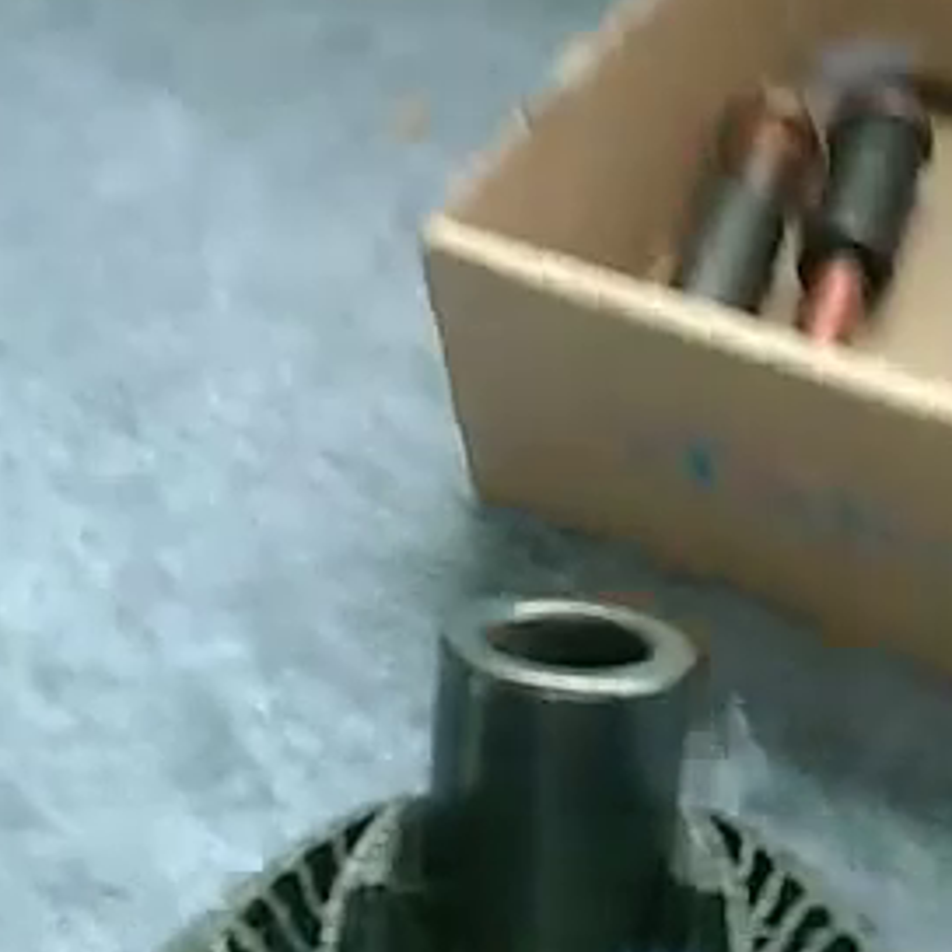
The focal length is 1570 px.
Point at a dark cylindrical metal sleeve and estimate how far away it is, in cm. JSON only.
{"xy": [540, 841], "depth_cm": 10.6}
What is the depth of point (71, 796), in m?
0.229
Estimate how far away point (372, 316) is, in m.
0.296
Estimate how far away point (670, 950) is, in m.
0.112
